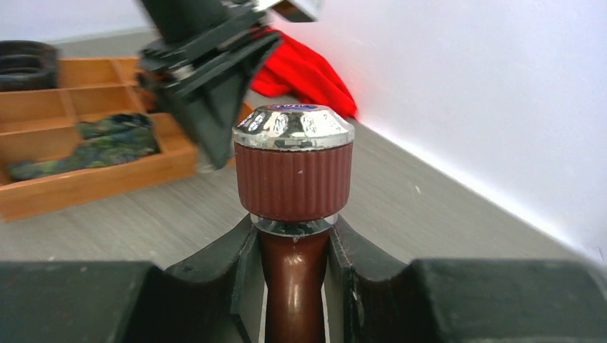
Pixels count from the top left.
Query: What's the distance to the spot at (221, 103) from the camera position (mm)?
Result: 243 millimeters
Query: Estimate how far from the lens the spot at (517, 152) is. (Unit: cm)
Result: 58.4 centimeters
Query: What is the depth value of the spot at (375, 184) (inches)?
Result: 21.8 inches
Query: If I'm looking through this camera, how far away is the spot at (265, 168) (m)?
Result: 0.089 meters
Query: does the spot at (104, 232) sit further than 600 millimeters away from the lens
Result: no
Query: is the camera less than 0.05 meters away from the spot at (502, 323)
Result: yes
